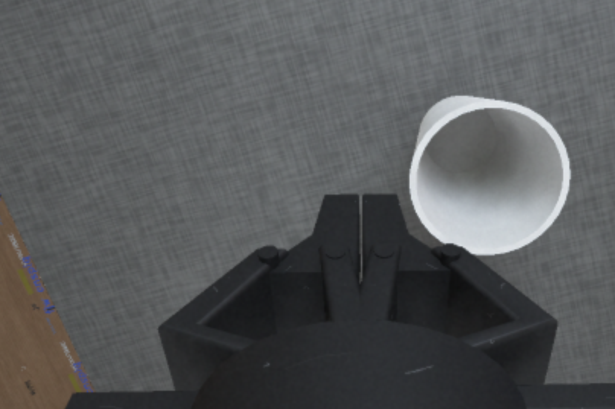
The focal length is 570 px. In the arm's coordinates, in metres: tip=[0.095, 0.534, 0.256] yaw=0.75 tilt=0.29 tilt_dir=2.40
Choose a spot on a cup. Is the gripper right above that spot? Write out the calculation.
Cup: pixel (487, 174)
Spot straight below the gripper: (371, 114)
Offset right in the picture ≈ 0.070 m
Offset up in the picture ≈ -0.034 m
Picture right, in the arm's axes = (cos(yaw), sin(yaw)) = (cos(0.75), sin(0.75)) = (0.732, 0.682)
Picture up, in the arm's axes = (-sin(yaw), cos(yaw)) = (-0.682, 0.732)
Move = offset right × picture right + offset up × picture up = 0.070 × (0.732, 0.682) + (-0.034) × (-0.682, 0.732) = (0.074, 0.023) m
New position = tip + move = (0.095, 0.534) + (0.074, 0.023) = (0.169, 0.557) m
Distance to move = √(0.074² + 0.023²) = 0.077 m
Lined up (within 0.02 m)? 0.077 ≥ 0.02, so no
